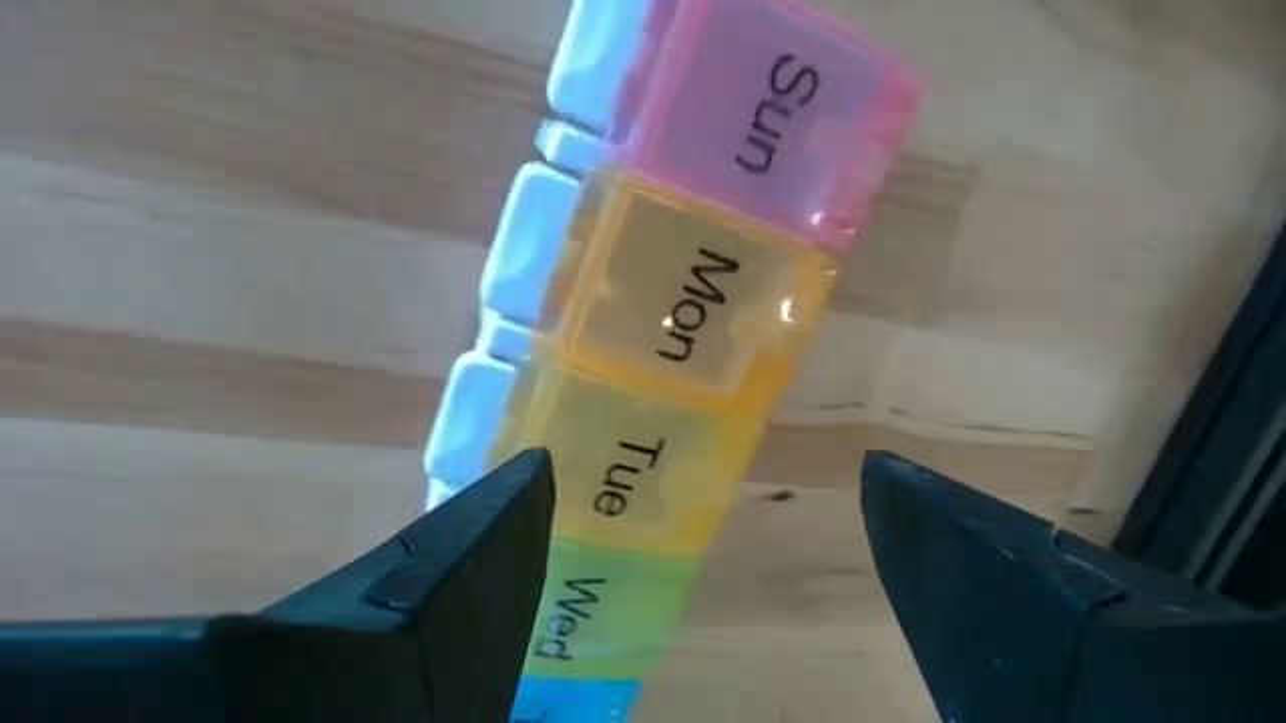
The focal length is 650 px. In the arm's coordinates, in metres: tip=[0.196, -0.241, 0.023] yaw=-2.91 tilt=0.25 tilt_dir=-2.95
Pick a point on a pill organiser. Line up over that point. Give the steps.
Pill organiser: at (674, 342)
Where the gripper would land: (711, 465)
Gap right in the picture: about -0.007 m
Gap up in the picture: about 0.023 m
Picture right, in the arm's axes = (cos(yaw), sin(yaw)) = (cos(-2.91), sin(-2.91)) = (-0.973, -0.230)
Picture up, in the arm's axes = (-sin(yaw), cos(yaw)) = (0.230, -0.973)
Move = gap right * picture right + gap up * picture up = -0.007 * (-0.973, -0.230) + 0.023 * (0.230, -0.973) = (0.012, -0.021) m
Goal = tip + move = (0.196, -0.241) + (0.012, -0.021) = (0.208, -0.262) m
Length of the move = sqrt(0.012^2 + (-0.021)^2) = 0.024 m
Lined up before the move (within 0.02 m)? 0.024 >= 0.02, so no
